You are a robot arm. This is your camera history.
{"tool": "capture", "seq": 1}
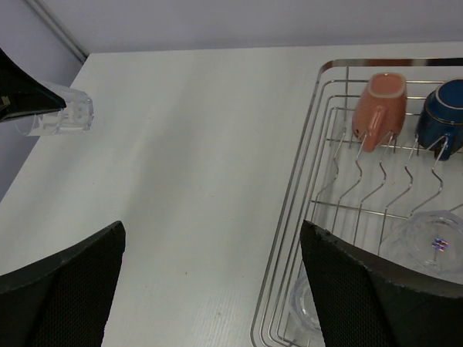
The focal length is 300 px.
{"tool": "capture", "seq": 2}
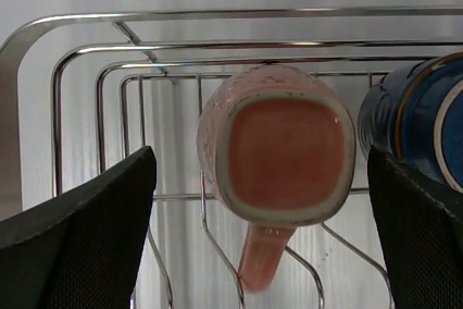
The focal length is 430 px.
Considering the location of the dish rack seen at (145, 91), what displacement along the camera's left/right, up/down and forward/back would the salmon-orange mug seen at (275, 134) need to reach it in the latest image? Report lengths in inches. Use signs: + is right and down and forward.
(-2.8, -0.6, 4.3)
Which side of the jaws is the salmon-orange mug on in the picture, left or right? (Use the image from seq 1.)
right
